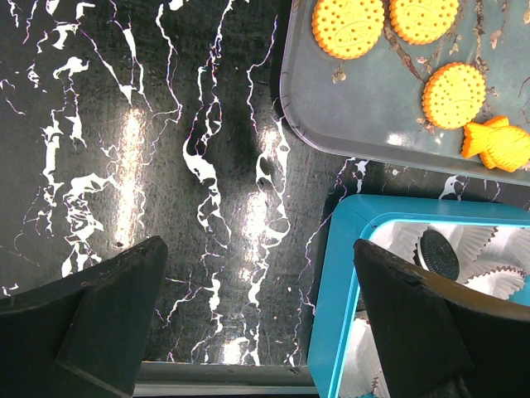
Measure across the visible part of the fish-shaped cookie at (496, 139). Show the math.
Physical span: about 4.1 cm
Edge pixels: (493, 168), (500, 116)
Span in the image = sqrt((500 - 493)^2 + (168 - 116)^2) = 52 px
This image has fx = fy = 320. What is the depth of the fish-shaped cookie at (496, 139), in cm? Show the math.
Distance from the camera = focal length * physical span / span in the image = 320 * 4.1 / 52 = 25.2 cm
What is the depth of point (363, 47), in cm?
21.7
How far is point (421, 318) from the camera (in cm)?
8.8
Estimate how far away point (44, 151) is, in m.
0.217
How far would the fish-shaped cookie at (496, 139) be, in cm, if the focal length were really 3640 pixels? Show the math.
Distance from the camera = focal length * physical span / span in the image = 3640 * 4.1 / 52 = 287.0 cm
